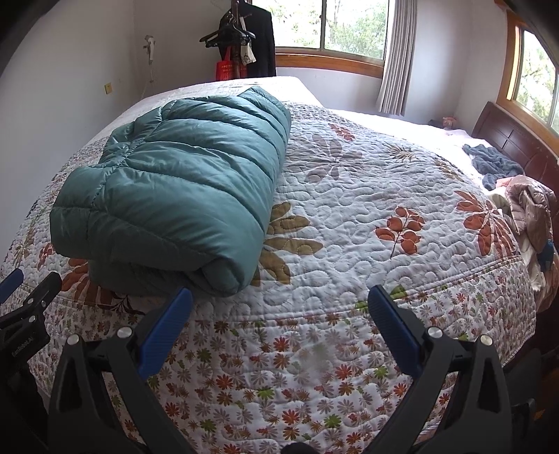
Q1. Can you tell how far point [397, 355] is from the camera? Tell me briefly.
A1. The camera is separated from point [397, 355] by 7.0 cm.

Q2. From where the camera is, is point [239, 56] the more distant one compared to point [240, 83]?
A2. Yep

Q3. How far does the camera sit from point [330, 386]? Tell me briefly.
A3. The distance from the camera to point [330, 386] is 13.9 cm.

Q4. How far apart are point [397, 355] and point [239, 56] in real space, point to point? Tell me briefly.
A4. Going straight from point [397, 355] to point [239, 56] covers 189.2 cm.

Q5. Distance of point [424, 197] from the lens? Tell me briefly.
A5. Looking through the camera, point [424, 197] is about 28.4 cm away.

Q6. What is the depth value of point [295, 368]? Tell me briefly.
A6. From the lens, point [295, 368] is about 15.1 cm away.

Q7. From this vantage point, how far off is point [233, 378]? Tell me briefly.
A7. The estimated depth of point [233, 378] from the camera is 14.4 cm.

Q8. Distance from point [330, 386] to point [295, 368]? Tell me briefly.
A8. The 3D distance between point [295, 368] and point [330, 386] comes to 3.4 cm.

